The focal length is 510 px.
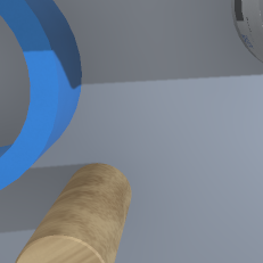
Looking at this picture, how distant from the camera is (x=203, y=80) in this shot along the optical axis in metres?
0.242

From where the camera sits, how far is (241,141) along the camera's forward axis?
246 millimetres

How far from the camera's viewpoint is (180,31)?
238mm

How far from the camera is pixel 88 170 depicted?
0.800ft

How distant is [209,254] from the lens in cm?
26.1

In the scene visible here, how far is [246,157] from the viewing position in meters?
0.248
